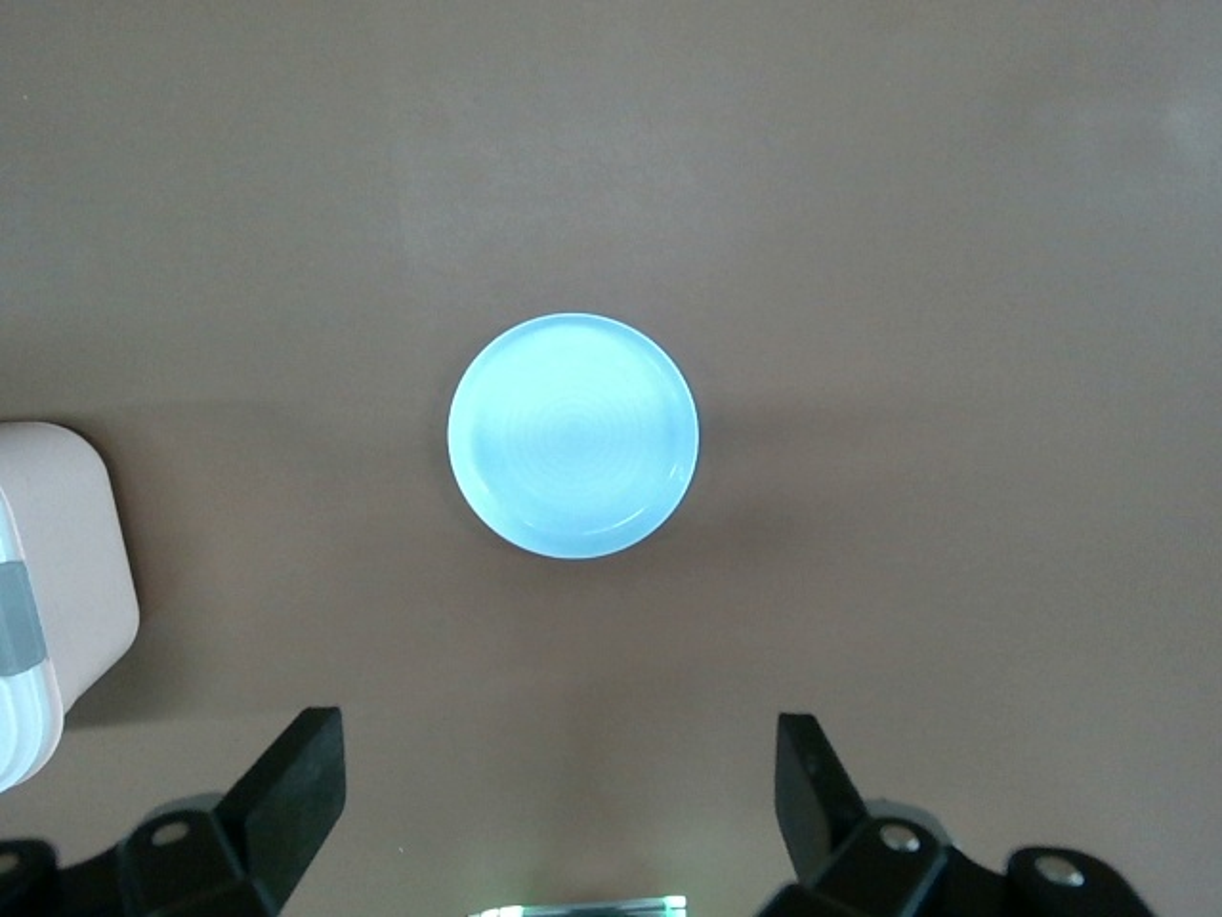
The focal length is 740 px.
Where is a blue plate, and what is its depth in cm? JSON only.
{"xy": [573, 438], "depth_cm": 56.2}
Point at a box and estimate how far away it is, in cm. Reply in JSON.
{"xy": [60, 572], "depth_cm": 46.7}
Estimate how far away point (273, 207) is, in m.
0.518
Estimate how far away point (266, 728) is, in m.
0.612
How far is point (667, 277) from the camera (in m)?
0.539
